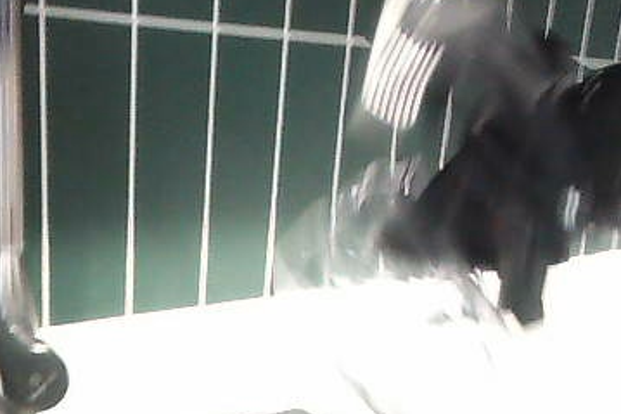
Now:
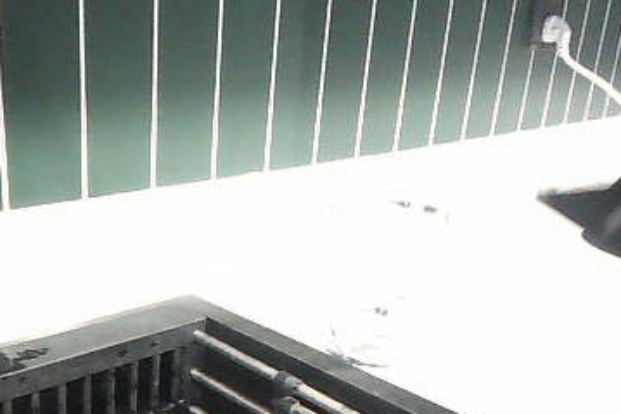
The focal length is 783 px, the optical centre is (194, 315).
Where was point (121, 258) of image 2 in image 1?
[233, 366]
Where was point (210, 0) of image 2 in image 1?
[330, 125]
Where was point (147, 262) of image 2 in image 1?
[258, 371]
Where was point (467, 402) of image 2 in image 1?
out of view
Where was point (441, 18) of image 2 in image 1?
hidden
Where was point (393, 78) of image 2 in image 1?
hidden
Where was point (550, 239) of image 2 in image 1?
out of view
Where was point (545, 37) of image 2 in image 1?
out of view
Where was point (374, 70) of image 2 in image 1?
hidden
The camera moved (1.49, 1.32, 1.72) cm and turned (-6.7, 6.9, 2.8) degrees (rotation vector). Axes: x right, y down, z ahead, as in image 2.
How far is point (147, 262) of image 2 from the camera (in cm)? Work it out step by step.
Same point in image 1: (258, 371)
Lens distortion: small
Corrected for the turn = (258, 371) rotated by (6.7, -6.9, -2.8) degrees = (164, 278)
Shift in x = 164 - 147 = 17 px
Pixels from centre = 164 - 194 = -30 px
Depth = (focal length * move right - pixels from centre * move ahead) / shift = (783 * 1.49 - (-30) * 1.72) / 17 = (1166.67 - (-51.6)) / 17 = 1218.27 / 17 = 71.7 cm
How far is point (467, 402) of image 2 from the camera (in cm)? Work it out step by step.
Same point in image 1: out of view, so can't triangulate
Estimated depth: about 48.9 cm
